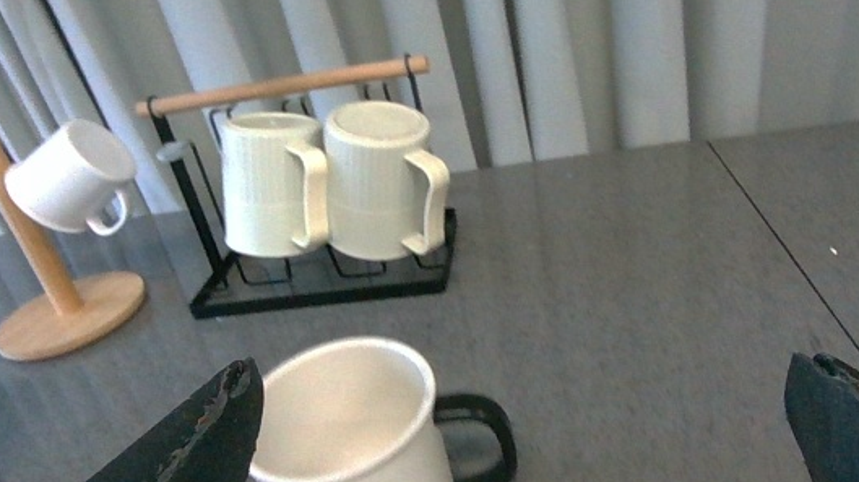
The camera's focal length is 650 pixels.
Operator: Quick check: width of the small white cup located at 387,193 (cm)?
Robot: 8.7cm
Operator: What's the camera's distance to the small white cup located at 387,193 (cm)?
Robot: 46.2cm
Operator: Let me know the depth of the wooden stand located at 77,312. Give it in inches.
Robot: 23.3in
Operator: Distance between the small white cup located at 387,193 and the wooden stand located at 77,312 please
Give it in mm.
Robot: 343mm
